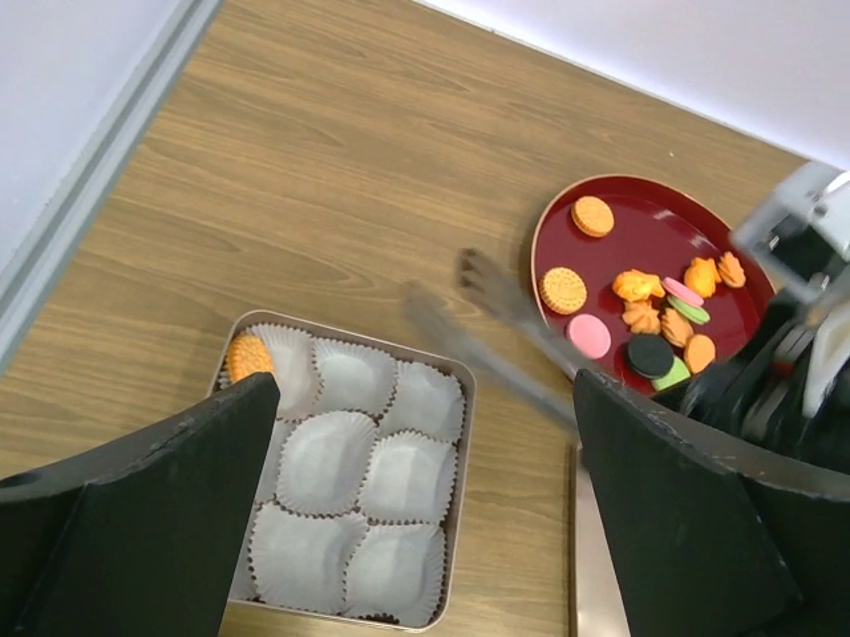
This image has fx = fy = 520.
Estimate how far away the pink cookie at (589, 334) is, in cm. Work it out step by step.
Actual size ~ 4.4 cm
Edge pixels: (573, 318), (606, 351)
Apparent size = sqrt((606 - 573)**2 + (351 - 318)**2) = 47 px
Distance = focal length * actual size / apparent size = 520 * 4.4 / 47 = 48.7 cm
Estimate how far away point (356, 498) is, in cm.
35.7
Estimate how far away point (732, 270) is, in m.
0.571
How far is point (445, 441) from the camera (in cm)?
39.3
